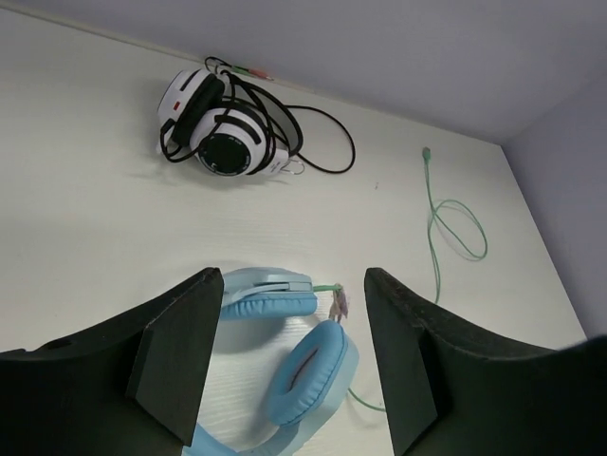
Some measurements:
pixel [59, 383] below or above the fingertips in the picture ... Below.
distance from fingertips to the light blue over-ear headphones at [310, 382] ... 0.233 meters.
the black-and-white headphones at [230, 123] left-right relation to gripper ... Left.
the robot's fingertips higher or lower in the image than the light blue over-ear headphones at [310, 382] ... Higher.
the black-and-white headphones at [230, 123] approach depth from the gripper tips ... 0.301 meters.
